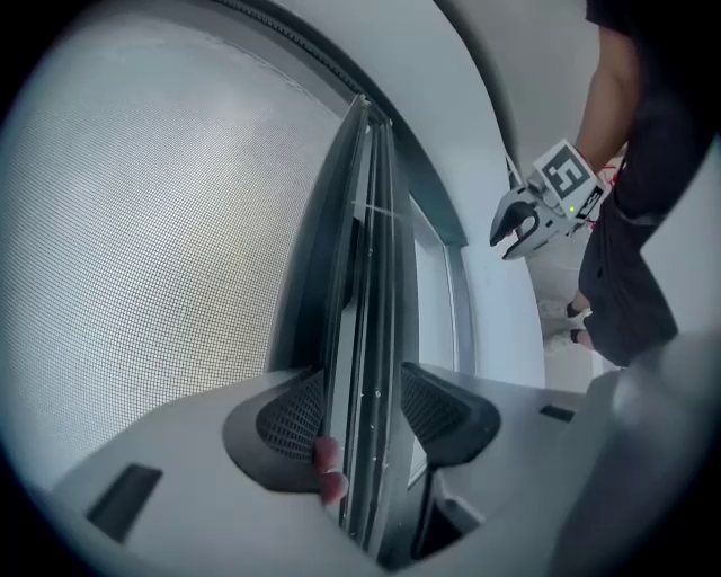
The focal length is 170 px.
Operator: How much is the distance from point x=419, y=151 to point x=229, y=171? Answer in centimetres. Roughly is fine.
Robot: ~54cm
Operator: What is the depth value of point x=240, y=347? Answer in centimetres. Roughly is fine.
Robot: ~12cm
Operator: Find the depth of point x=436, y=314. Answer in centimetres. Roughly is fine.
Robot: ~59cm
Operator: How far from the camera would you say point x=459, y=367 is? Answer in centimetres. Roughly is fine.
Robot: ~62cm
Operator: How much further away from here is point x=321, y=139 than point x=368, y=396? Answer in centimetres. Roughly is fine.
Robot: ~12cm
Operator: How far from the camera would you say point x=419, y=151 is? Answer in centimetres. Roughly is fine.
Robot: ~44cm
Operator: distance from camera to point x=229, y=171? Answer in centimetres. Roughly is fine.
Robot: ~13cm
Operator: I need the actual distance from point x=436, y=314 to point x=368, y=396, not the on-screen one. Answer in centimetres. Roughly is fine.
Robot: ~54cm
